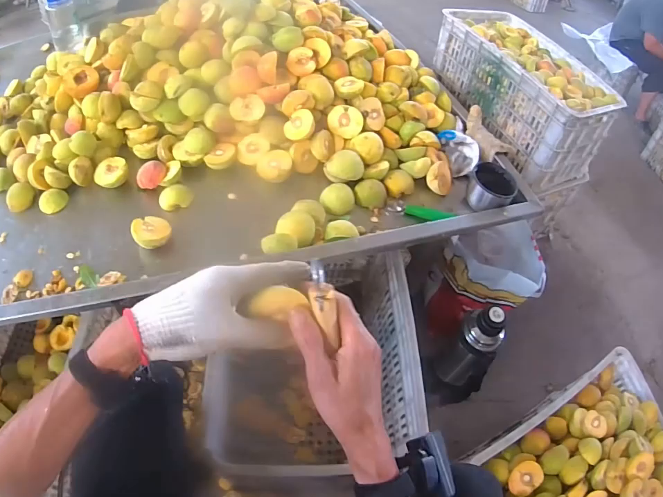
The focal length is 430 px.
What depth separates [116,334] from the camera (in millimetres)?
309

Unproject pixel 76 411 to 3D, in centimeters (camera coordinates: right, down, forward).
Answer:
(-21.0, 14.1, 29.3)

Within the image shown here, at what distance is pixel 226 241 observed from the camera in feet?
2.20

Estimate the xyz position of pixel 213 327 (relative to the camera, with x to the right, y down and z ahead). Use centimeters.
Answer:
(-9.4, 6.4, 33.0)

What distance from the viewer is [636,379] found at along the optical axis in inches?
31.63

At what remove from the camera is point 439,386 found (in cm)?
95.3

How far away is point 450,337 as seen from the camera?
0.92 meters

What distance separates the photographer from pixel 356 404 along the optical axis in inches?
13.75

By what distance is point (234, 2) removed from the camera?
757 mm

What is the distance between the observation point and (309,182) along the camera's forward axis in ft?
2.59

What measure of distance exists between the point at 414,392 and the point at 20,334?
94.7 cm

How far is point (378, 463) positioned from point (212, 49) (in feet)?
2.58

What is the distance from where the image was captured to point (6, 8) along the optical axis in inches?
89.53

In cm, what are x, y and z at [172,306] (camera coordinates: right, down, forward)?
(-12.6, 4.7, 32.2)
